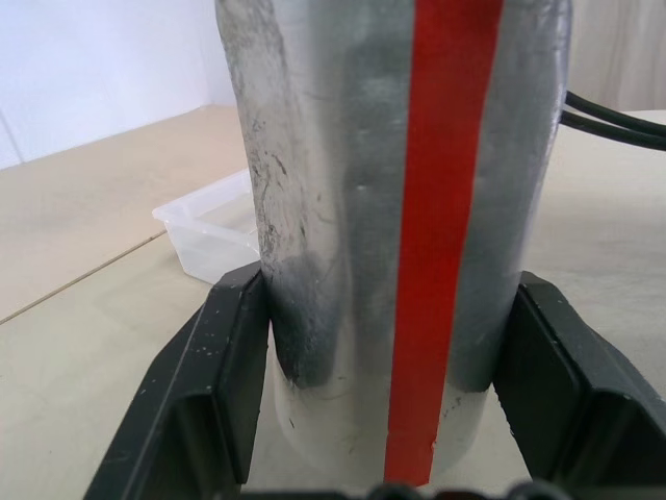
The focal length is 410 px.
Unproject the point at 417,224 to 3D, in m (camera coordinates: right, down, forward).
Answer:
(0.013, -0.004, 0.061)

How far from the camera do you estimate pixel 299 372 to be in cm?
8.4

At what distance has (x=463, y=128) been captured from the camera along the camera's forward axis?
0.187 ft

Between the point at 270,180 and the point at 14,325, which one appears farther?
the point at 14,325

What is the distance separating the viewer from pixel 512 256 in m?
0.067

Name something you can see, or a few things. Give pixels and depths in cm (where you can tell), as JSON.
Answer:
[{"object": "white jar", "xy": [344, 260], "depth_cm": 6.5}, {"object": "transparent box", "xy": [212, 224]}]

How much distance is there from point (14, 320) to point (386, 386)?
0.268m

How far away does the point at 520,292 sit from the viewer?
0.078 metres

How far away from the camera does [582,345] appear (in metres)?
0.065

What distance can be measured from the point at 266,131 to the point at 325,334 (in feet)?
0.120

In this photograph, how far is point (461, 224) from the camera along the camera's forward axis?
0.201 ft

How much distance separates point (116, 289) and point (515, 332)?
0.258 m

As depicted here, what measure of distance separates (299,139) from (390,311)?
31 mm

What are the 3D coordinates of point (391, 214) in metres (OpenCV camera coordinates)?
(0.009, -0.006, 0.061)

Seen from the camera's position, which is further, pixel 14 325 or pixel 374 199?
pixel 14 325

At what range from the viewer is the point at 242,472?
0.231ft

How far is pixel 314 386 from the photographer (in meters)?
0.082

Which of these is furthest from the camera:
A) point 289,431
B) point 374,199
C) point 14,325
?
point 14,325
